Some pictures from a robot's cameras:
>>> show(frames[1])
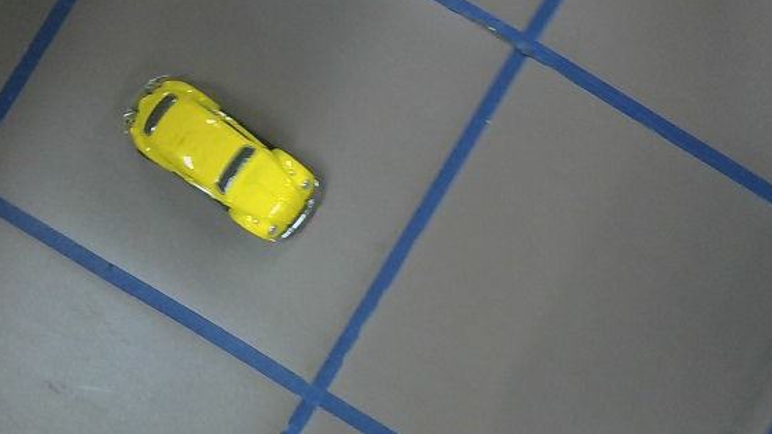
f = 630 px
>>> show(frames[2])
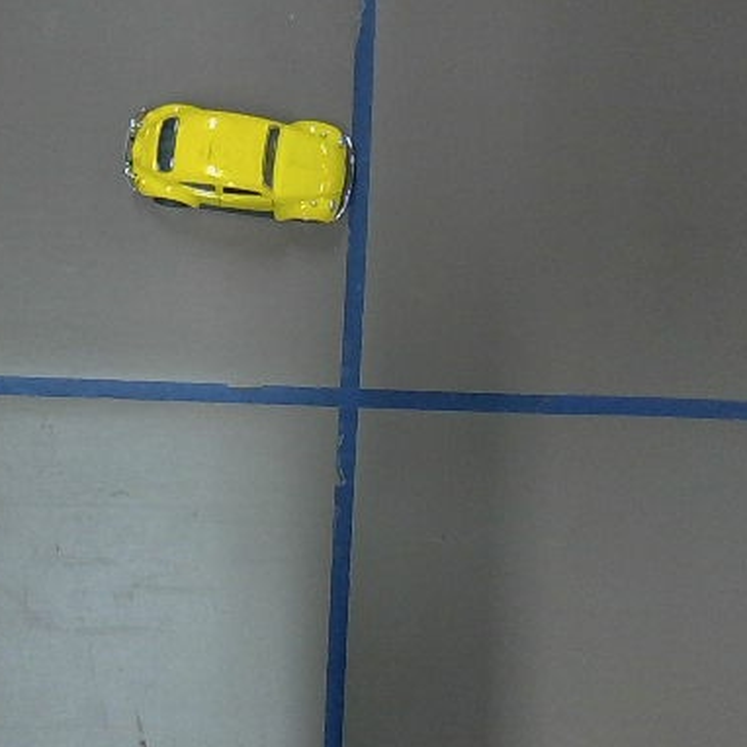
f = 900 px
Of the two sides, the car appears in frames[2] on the left.
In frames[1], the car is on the left.
